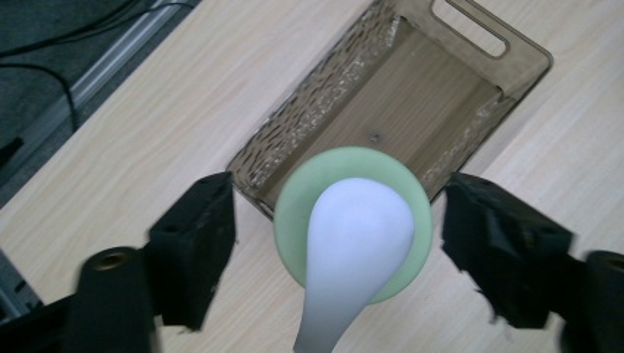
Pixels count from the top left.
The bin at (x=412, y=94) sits 34.7 centimetres from the camera.
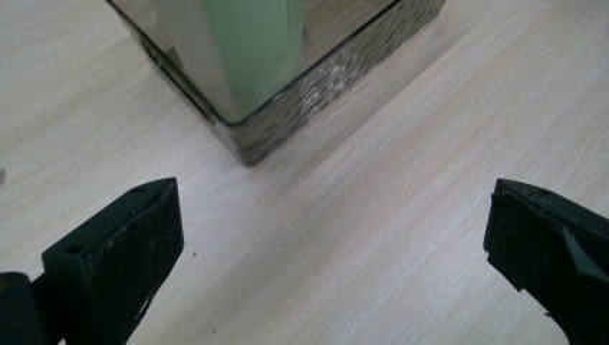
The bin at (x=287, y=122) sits 24.0 centimetres from the camera.
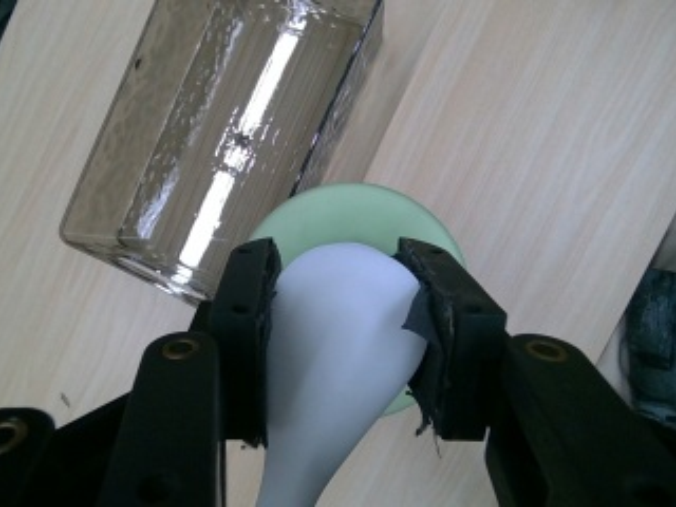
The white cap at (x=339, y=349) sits 9.1 centimetres from the camera.
